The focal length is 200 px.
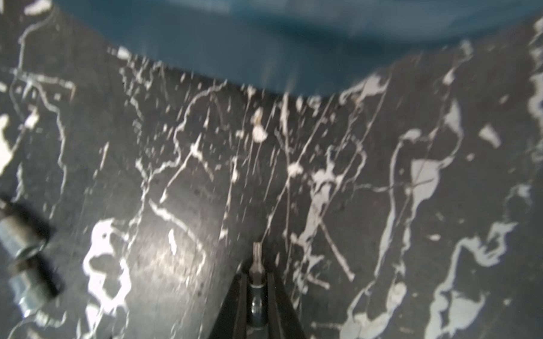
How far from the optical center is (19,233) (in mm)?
85

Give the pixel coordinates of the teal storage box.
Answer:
(259,33)

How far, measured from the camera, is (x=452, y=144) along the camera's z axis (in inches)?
4.03

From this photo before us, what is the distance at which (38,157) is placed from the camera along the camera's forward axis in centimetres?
9.3

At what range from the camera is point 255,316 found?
0.306 ft

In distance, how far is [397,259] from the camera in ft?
0.335

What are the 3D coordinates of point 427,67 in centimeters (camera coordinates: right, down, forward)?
(7.3, -4.5, 10.1)

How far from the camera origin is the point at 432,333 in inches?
4.07

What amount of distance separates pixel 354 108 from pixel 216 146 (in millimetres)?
69

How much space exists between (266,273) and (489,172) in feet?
0.379

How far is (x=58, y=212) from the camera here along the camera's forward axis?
0.094 m

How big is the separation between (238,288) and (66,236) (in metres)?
0.092

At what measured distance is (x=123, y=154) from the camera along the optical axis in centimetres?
9.5

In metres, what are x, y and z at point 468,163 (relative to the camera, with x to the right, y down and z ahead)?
(0.093, -0.003, 0.103)

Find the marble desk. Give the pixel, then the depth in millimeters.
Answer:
(383,236), 102 millimeters

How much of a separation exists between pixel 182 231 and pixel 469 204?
5.49 inches
